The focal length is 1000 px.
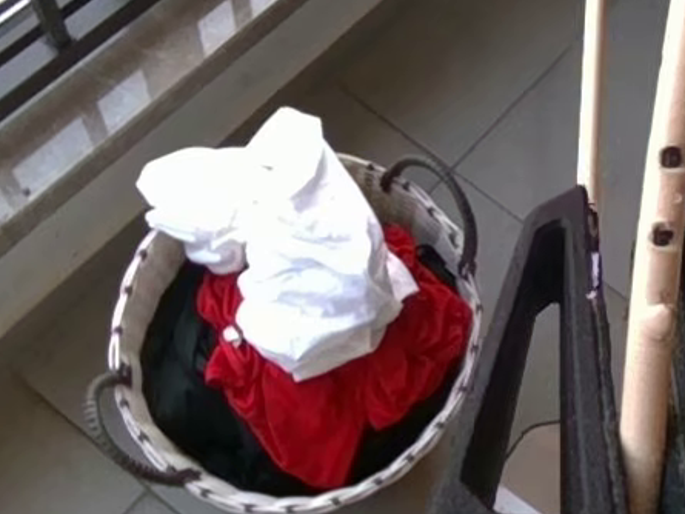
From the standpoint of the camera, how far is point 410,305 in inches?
41.23

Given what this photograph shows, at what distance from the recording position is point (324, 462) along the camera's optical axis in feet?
3.474

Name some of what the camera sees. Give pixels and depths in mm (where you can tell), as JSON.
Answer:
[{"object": "hanger", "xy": [668, 80]}, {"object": "red garment", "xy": [340, 388], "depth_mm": 1045}, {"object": "laundry basket", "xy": [147, 433], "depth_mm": 1043}, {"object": "white garment", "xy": [293, 234], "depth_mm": 982}]

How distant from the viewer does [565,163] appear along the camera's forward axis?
5.143ft

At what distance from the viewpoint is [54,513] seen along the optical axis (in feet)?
4.432

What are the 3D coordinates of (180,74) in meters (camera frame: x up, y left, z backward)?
(0.226, 0.191, -1.292)

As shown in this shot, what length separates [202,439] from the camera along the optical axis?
109.0 cm

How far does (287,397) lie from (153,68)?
483 mm

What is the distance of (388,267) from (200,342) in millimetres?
215

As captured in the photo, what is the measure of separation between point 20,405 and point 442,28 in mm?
854

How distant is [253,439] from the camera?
3.519ft

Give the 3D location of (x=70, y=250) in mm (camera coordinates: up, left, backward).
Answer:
(10, 340, -1375)

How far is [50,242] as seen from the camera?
132.7 cm

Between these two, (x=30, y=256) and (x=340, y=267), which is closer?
(x=340, y=267)

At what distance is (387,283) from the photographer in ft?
3.270

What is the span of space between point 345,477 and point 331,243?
0.853 ft
